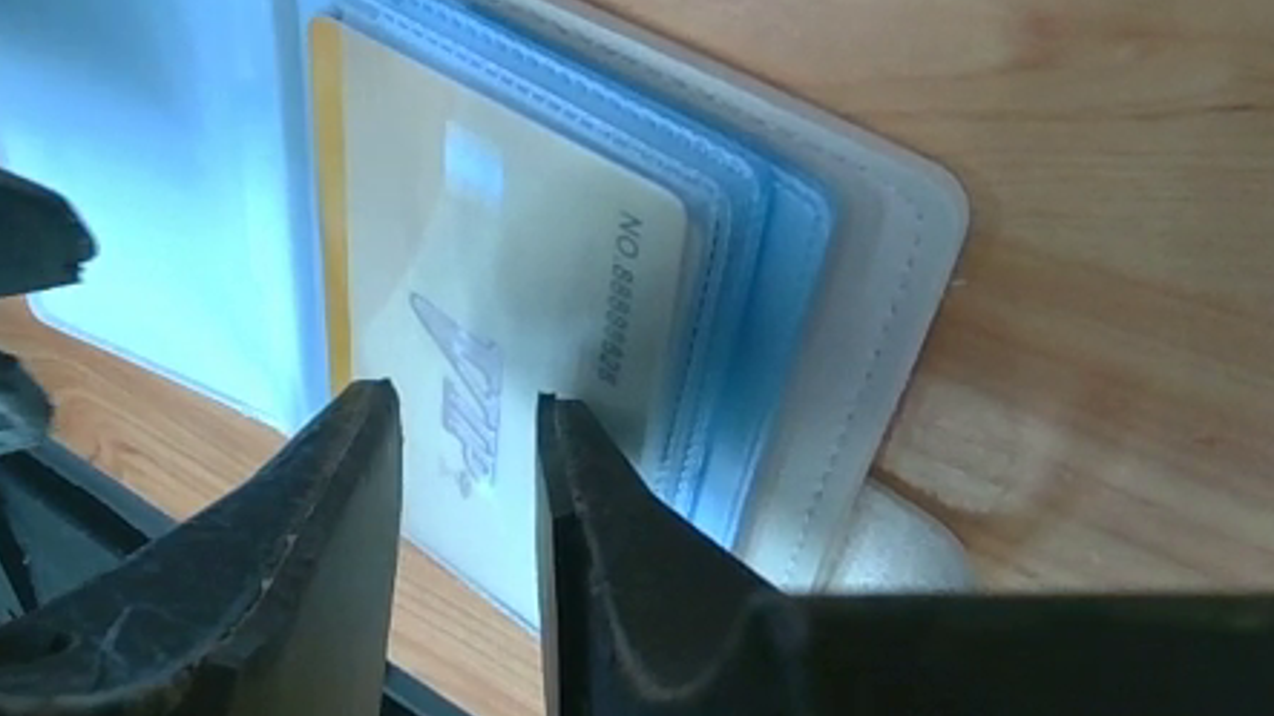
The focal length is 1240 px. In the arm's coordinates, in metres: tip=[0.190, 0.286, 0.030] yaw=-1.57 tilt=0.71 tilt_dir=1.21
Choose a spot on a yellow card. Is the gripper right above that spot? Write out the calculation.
Yellow card: pixel (504, 242)
Where the gripper would land: (505, 378)
Offset right in the image ≈ 0.001 m
Offset up in the image ≈ 0.020 m
Image right, in the arm's axes = (cos(yaw), sin(yaw)) = (cos(-1.57), sin(-1.57)) = (0.001, -1.000)
Image up, in the arm's axes = (-sin(yaw), cos(yaw)) = (1.000, 0.001)
Move = offset right × image right + offset up × image up = 0.001 × (0.001, -1.000) + 0.020 × (1.000, 0.001) = (0.020, -0.001) m
Target = tip + move = (0.190, 0.286) + (0.020, -0.001) = (0.210, 0.285) m
Length of the move = √(0.020² + (-0.001)²) = 0.02002 m
Lined up (within 0.02 m)? 0.02002 ≥ 0.02, so no
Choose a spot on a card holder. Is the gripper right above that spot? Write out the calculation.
Card holder: pixel (852, 211)
Where the gripper would land: (505, 378)
Offset right in the image ≈ 0.038 m
Offset up in the image ≈ 0.036 m
Image right, in the arm's axes = (cos(yaw), sin(yaw)) = (cos(-1.57), sin(-1.57)) = (0.001, -1.000)
Image up, in the arm's axes = (-sin(yaw), cos(yaw)) = (1.000, 0.001)
Move = offset right × image right + offset up × image up = 0.038 × (0.001, -1.000) + 0.036 × (1.000, 0.001) = (0.036, -0.038) m
Target = tip + move = (0.190, 0.286) + (0.036, -0.038) = (0.226, 0.248) m
Length of the move = √(0.036² + (-0.038)²) = 0.052 m
Lined up (within 0.02 m)? 0.052 ≥ 0.02, so no
